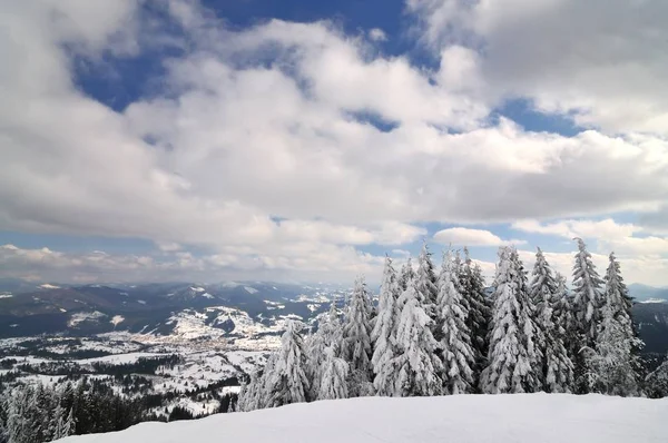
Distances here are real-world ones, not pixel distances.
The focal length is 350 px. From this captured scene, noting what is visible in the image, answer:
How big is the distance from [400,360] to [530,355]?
366 inches

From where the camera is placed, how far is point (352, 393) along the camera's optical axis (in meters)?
27.6

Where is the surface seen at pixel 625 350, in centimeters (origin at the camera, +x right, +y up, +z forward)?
(2080, -919, 2506)

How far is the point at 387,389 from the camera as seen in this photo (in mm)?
24719

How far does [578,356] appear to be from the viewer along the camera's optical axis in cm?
2970

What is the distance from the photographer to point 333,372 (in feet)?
85.7

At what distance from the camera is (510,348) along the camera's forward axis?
2409cm

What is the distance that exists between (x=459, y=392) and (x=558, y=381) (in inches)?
320

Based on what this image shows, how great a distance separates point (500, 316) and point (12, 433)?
6190 cm

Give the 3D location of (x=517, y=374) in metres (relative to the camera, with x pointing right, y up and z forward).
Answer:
(12.27, -10.25, 23.50)

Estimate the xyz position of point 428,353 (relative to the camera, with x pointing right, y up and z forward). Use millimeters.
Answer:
(6444, -9037, 24031)

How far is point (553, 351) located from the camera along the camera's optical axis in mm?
25859

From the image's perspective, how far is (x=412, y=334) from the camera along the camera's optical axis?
77.7ft

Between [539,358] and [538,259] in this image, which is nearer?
[539,358]

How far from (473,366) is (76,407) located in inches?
2132

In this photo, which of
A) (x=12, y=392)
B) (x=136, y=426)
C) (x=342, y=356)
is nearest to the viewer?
(x=136, y=426)

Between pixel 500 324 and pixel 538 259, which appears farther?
pixel 538 259

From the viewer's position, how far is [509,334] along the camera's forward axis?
24359mm

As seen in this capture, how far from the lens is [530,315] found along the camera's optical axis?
84.7ft

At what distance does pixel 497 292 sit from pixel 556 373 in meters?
6.92

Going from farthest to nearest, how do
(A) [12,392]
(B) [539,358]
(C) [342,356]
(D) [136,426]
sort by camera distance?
(A) [12,392]
(C) [342,356]
(B) [539,358]
(D) [136,426]

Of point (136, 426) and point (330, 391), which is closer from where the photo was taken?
point (136, 426)

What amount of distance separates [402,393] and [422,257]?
401 inches
